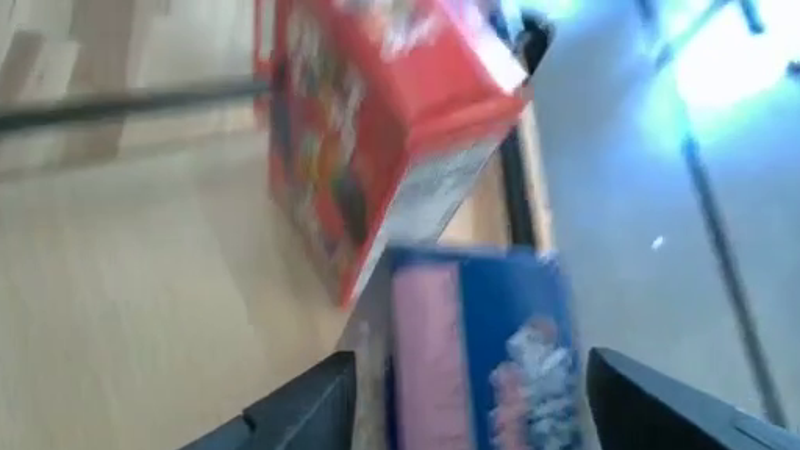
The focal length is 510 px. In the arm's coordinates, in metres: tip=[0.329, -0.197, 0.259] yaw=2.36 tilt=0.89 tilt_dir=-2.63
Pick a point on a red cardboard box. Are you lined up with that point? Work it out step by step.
Red cardboard box: at (396, 107)
Spot straight below the gripper: (478, 368)
Error right in the image ≈ -0.023 m
Error up in the image ≈ 0.062 m
Image right, in the arm's axes = (cos(yaw), sin(yaw)) = (cos(2.36), sin(2.36)) = (-0.710, 0.704)
Image up, in the arm's axes = (-sin(yaw), cos(yaw)) = (-0.704, -0.710)
Move = error right × image right + error up × image up = -0.023 × (-0.710, 0.704) + 0.062 × (-0.704, -0.710) = (-0.027, -0.060) m
Goal = tip + move = (0.329, -0.197) + (-0.027, -0.060) = (0.302, -0.257) m
Length of the move = √((-0.027)² + (-0.060)²) = 0.066 m
Lined up (within 0.02 m)? 0.066 ≥ 0.02, so no
